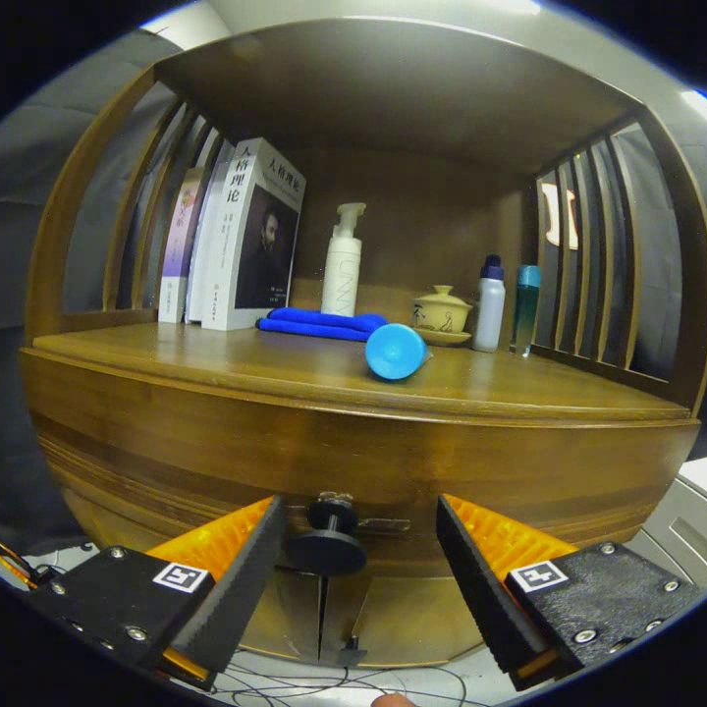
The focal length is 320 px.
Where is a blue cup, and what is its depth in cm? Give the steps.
Position in the image: (396, 351)
Edge pixels: (368, 365), (422, 338)
Size in pixels = sqrt((422 - 368)**2 + (365 - 338)**2) = 60 px
Actual size ~ 3.3 cm
Depth = focal length * actual size / size in pixels = 320 * 3.3 / 60 = 17.6 cm
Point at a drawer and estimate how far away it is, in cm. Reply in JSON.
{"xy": [352, 471], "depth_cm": 14.8}
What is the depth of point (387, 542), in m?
0.154
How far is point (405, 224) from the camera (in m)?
0.472
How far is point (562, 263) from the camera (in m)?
0.369
